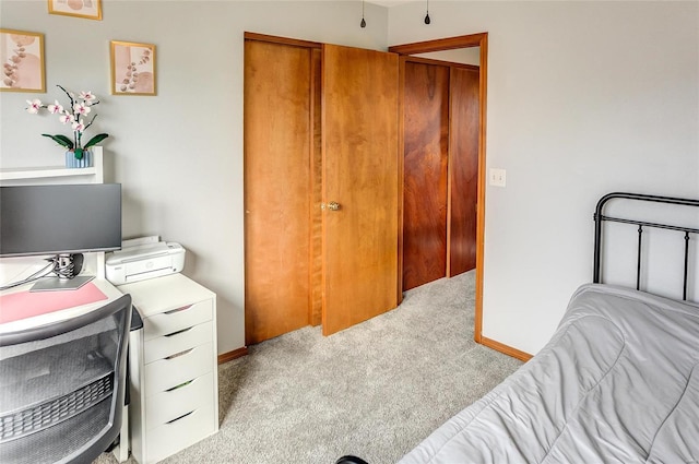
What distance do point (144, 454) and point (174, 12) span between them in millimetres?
2106

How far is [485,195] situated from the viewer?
307 centimetres

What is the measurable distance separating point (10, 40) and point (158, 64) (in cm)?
63

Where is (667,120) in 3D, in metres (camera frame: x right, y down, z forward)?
(1.49, -0.52, 2.25)

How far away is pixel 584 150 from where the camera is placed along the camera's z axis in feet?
8.41

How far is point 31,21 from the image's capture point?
6.77ft

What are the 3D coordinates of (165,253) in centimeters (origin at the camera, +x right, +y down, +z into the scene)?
(-90, 11, 236)

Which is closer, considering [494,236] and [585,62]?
[585,62]

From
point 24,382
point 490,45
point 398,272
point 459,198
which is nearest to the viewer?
point 24,382

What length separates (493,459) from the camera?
121 centimetres

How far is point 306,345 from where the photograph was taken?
3.15 m

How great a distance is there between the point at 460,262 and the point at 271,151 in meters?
2.46

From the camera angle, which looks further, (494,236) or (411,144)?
(411,144)

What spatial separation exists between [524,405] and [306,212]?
2147 millimetres

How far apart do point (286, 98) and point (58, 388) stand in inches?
85.3

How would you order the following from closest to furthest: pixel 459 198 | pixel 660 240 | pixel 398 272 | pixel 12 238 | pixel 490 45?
pixel 12 238, pixel 660 240, pixel 490 45, pixel 398 272, pixel 459 198

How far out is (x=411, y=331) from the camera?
3.40 metres

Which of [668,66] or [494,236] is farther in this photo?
[494,236]

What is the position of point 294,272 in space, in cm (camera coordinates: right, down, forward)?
(-38, 28, 331)

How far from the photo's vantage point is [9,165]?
2.06m

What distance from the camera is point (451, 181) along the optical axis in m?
4.54

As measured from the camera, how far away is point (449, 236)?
458 cm

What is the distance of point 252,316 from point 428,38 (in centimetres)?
221
